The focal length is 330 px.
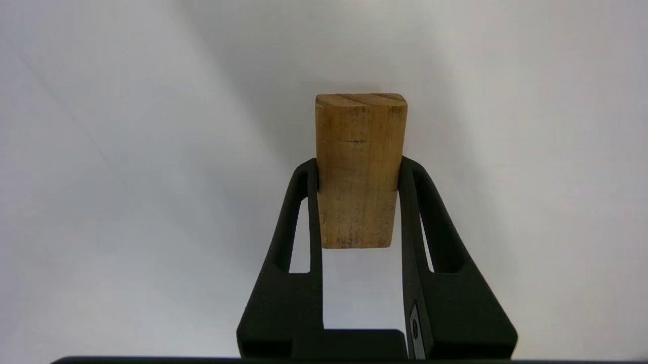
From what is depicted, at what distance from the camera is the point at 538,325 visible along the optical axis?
0.239 metres

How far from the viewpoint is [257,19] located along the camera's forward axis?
144 mm

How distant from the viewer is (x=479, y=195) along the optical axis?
0.189 m
